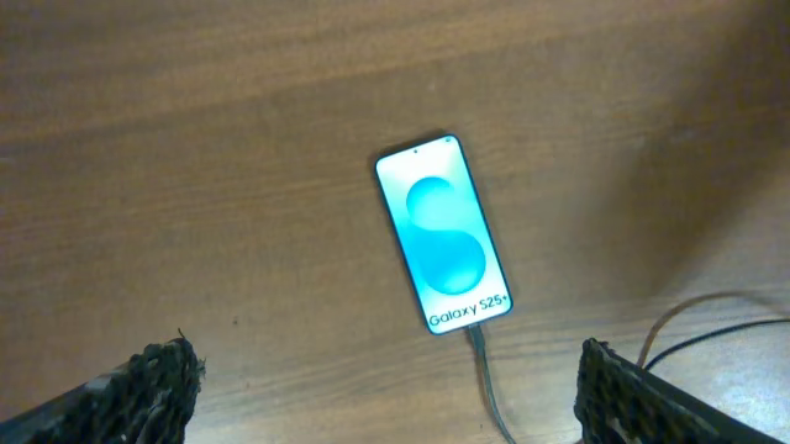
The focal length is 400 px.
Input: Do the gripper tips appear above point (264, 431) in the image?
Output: yes
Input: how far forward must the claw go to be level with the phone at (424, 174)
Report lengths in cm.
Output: 25.1 centimeters
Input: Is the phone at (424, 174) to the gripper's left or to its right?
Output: right
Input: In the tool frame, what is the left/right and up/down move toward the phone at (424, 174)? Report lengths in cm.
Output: 2.3 centimeters to the right, 4.0 centimeters down
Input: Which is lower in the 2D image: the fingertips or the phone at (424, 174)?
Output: the fingertips
